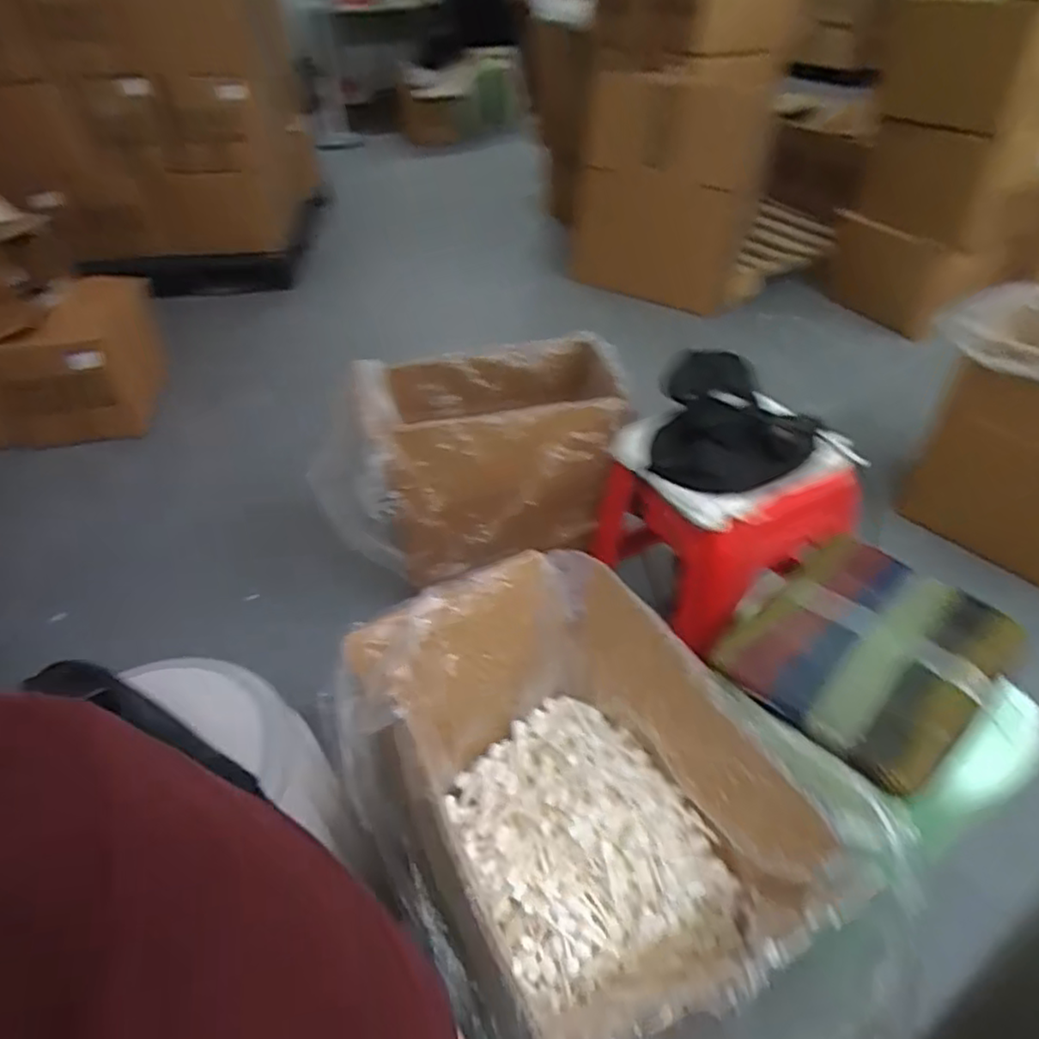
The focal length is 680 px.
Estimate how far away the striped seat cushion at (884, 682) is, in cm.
78.7
